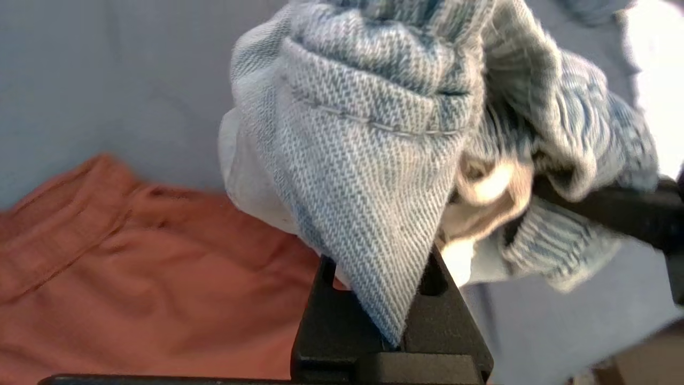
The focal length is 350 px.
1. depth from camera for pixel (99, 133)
32.7 centimetres
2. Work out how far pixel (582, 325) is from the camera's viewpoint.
57.6 centimetres
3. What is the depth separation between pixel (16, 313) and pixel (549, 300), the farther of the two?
31.4 centimetres
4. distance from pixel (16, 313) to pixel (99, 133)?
16.5 centimetres
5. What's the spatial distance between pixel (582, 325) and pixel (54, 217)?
72.0 centimetres
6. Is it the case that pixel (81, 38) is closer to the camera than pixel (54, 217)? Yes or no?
no
